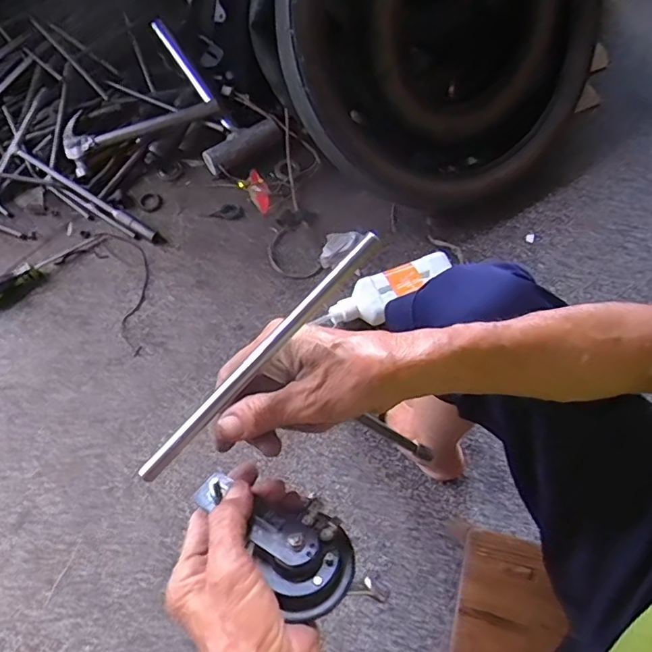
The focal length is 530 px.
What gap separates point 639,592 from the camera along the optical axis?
46.8 centimetres

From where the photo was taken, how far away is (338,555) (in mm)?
318

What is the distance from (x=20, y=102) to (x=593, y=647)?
1.23 m

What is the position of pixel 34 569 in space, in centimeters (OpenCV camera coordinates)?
(-41.1, 34.4, 75.1)

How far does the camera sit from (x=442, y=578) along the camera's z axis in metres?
0.77

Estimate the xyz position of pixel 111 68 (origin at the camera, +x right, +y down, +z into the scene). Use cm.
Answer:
(-43.2, -51.8, 107.2)

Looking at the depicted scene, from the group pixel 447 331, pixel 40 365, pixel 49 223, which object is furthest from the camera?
pixel 49 223

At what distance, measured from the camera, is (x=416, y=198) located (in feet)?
3.09

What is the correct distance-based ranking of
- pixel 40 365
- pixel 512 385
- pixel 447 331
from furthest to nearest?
pixel 40 365 > pixel 512 385 > pixel 447 331

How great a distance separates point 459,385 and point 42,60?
1092 millimetres

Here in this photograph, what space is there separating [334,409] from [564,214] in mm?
903

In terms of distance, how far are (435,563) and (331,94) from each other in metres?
0.70

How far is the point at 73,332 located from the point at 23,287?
12.9cm

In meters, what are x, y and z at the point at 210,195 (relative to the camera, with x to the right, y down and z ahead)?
(-0.218, -0.246, 1.005)

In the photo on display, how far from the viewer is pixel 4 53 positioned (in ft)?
3.45

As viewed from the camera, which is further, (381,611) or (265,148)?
(265,148)

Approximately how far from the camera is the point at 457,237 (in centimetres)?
100.3

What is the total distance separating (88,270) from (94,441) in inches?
11.98

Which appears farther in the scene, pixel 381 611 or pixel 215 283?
pixel 215 283

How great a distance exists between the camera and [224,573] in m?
0.28

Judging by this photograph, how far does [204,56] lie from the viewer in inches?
42.72

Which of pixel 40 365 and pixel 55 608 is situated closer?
pixel 55 608

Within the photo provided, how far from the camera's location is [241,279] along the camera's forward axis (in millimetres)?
940
